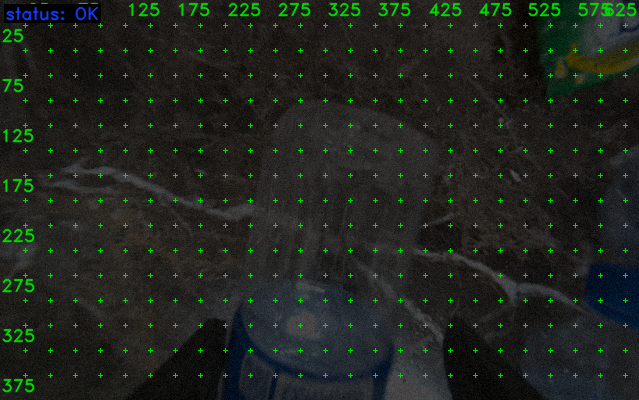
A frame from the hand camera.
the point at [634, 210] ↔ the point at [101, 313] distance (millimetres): 268
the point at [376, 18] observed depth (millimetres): 122
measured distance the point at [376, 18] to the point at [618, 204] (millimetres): 141
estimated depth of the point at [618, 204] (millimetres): 111
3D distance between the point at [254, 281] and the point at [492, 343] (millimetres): 134
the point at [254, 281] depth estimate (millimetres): 139
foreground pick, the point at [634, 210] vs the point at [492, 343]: point at [634, 210]
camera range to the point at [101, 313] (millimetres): 145
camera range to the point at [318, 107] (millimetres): 128
